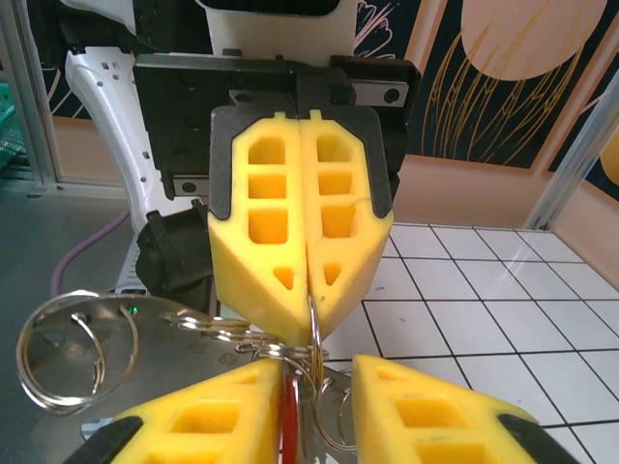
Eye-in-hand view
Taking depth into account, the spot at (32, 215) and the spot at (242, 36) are 59.7 cm apart.
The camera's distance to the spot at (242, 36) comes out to 13.3 cm.
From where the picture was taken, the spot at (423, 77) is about 66.4 cm away.
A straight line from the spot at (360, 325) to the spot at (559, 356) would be 28.6 cm long.
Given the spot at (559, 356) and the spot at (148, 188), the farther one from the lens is the spot at (559, 356).
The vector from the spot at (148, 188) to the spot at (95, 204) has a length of 30.6 cm.
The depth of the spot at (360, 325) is 51.3 cm.
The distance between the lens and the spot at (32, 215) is 57.7 cm.
